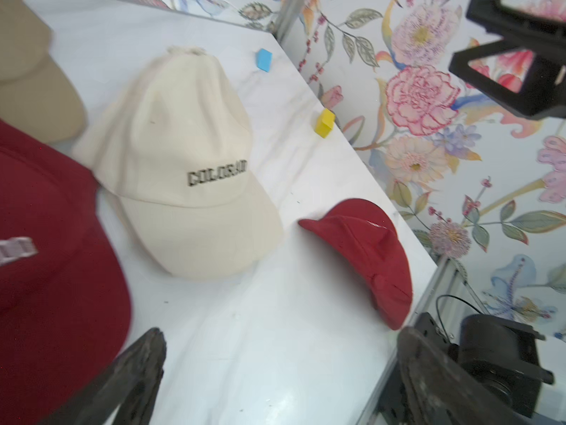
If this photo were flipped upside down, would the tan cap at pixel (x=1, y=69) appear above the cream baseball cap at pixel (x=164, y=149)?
No.
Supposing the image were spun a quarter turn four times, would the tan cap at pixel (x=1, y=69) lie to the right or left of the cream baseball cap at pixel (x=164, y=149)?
Left.
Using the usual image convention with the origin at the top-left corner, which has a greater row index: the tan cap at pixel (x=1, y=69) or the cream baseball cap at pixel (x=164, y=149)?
The cream baseball cap.
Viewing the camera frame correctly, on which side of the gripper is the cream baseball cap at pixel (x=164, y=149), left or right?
Left.
